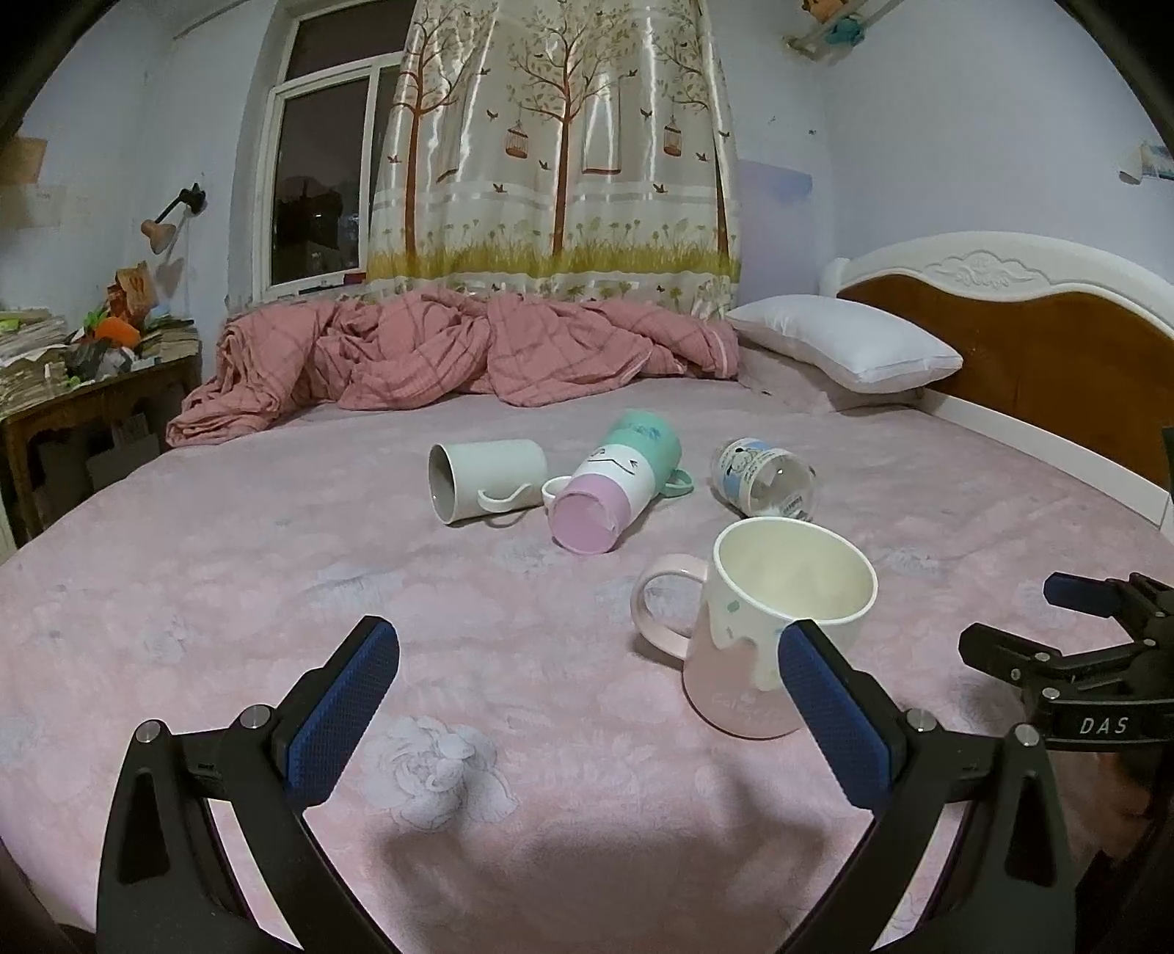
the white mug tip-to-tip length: 5 in.
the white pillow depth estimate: 33 in.
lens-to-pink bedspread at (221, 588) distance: 12 in.
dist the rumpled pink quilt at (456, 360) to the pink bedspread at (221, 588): 33 in.
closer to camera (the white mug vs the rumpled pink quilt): The white mug.
